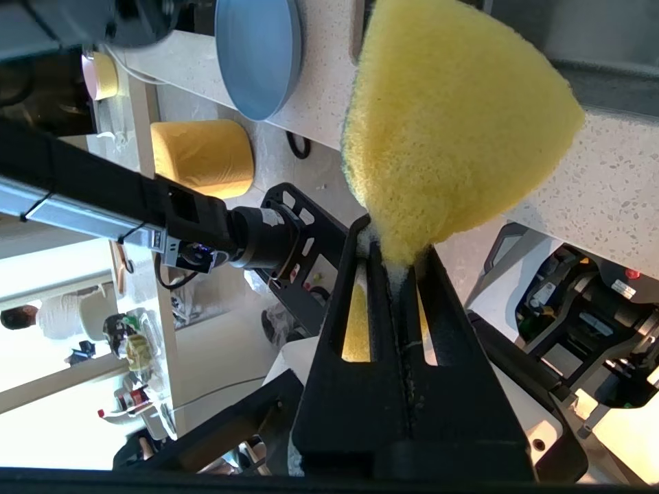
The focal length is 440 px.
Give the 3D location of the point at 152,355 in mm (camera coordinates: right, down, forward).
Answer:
(-629, 387, 1595)

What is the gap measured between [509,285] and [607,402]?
34.0 centimetres

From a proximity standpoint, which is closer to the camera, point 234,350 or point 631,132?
point 631,132

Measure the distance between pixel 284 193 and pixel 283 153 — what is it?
163.0cm

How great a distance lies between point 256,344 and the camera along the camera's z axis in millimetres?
2040

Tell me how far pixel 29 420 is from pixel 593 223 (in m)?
4.09

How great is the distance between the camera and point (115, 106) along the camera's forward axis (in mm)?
1213

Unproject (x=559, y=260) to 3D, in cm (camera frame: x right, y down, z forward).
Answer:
(52.5, 3.0, 99.1)

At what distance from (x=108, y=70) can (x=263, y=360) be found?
1.23 metres

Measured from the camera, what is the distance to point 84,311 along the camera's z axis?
3.38 meters

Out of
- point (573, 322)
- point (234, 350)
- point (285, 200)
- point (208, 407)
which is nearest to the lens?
point (285, 200)

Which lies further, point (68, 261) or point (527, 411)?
point (68, 261)

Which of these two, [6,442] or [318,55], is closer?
[318,55]

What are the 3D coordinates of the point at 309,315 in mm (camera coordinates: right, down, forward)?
(-27, 93, 599)

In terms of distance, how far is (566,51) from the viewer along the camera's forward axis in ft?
1.57

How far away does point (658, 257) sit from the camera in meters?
0.29

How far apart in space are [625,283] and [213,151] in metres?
1.95

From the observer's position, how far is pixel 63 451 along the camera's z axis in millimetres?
3291

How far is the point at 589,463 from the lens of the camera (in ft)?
1.19

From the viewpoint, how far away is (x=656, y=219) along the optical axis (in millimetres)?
283

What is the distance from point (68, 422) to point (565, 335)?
3.70 meters

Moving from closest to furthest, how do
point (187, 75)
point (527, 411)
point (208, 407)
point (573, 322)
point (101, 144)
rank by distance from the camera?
point (527, 411) → point (187, 75) → point (573, 322) → point (101, 144) → point (208, 407)

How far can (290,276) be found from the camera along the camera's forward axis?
0.64 metres
